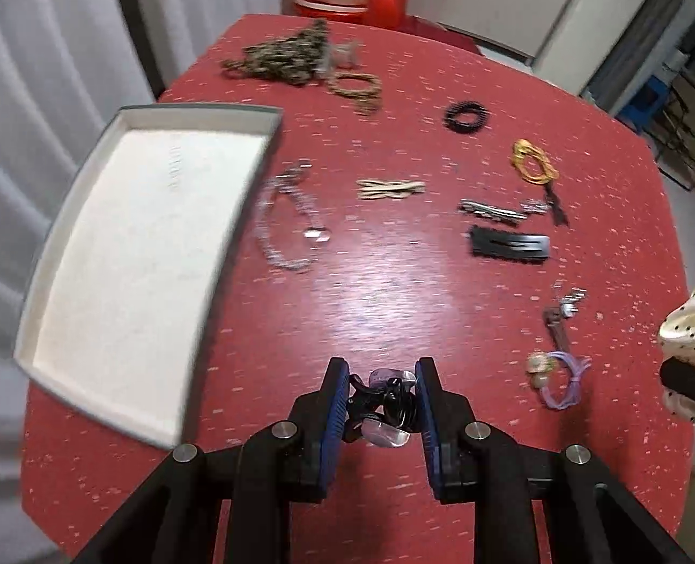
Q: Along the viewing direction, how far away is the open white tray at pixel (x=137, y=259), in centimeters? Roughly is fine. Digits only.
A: 25
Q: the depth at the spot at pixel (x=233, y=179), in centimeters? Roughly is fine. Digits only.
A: 28
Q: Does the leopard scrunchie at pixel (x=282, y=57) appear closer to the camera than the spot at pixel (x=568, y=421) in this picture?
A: No.
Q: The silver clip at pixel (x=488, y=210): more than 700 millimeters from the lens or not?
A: No.
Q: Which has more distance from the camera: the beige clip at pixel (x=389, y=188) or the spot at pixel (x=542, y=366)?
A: beige clip at pixel (x=389, y=188)
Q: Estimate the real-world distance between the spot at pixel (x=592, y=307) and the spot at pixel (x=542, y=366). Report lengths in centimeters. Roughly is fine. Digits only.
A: 10
